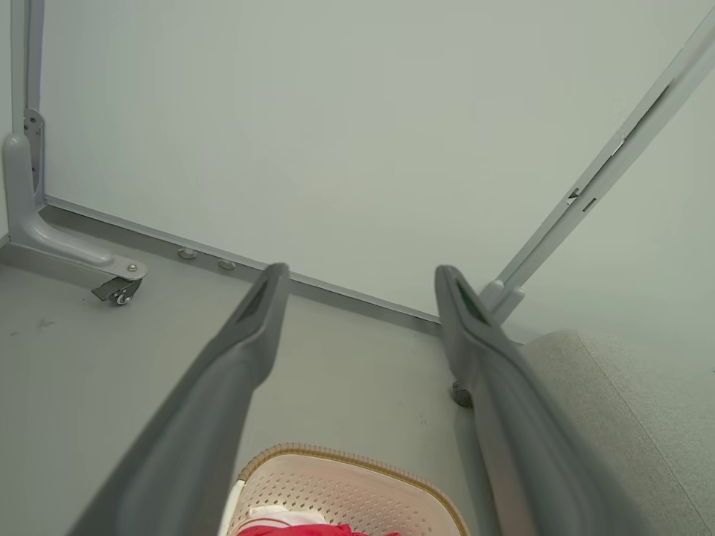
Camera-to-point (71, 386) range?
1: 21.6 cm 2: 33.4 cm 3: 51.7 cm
3
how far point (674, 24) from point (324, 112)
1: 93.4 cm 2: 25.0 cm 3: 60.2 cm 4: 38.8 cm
3
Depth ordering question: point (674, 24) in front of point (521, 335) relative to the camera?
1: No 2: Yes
2
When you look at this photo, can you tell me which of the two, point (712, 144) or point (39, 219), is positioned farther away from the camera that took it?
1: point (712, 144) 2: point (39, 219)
1
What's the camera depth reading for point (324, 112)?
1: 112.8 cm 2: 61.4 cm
2
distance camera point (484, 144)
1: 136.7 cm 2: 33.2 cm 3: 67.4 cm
3
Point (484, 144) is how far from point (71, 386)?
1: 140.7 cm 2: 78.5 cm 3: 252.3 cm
2
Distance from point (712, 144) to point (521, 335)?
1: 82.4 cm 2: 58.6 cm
2
